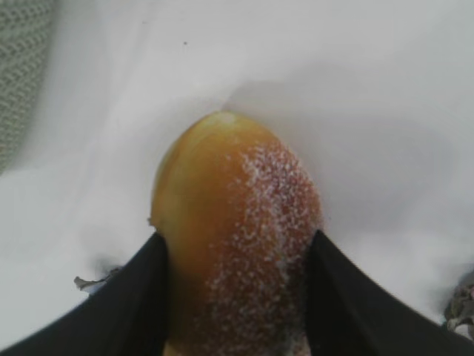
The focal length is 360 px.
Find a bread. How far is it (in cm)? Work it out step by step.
Location: (235, 209)
Opposite edges: (161, 233), (313, 233)
Size in pixels = 313 - 161 = 152 px
Real size ≈ 4.2 cm
Depth = focal length × real size / size in pixels = 360 × 4.2 / 152 = 9.9 cm
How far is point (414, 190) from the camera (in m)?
0.125
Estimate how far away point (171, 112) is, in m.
0.134
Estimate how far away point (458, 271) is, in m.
0.132
